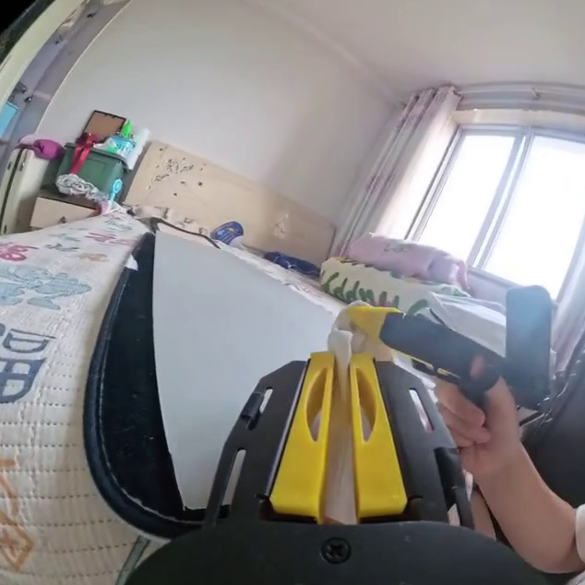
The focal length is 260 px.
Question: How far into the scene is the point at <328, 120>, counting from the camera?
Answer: About 3.054 meters

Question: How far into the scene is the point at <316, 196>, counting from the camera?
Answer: About 3.339 meters

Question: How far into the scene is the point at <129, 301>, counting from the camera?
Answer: About 0.392 meters

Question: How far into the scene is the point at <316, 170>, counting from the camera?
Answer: About 3.233 meters

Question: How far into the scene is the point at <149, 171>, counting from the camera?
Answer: About 2.417 meters

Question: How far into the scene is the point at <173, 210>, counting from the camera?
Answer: About 2.540 meters

